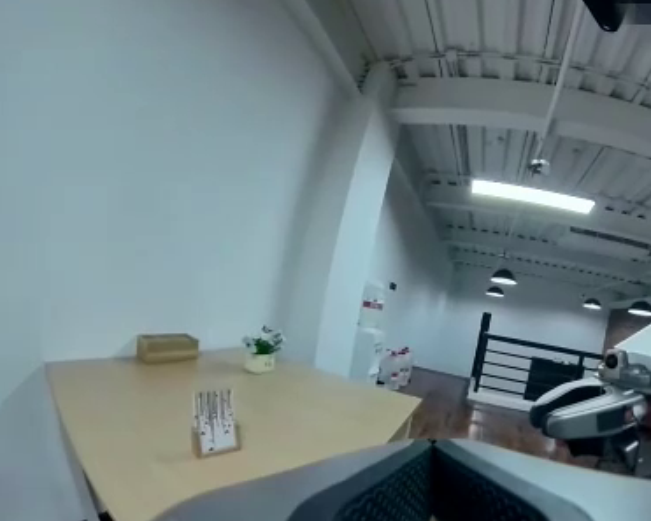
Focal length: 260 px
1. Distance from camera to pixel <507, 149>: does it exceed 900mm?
Yes
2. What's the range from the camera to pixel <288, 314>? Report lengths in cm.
166.6cm
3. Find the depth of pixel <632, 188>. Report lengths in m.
1.427m
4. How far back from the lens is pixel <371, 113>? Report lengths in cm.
170.9cm
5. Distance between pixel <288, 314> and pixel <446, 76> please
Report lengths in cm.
200.5cm
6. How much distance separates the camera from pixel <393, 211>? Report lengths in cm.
284.4cm
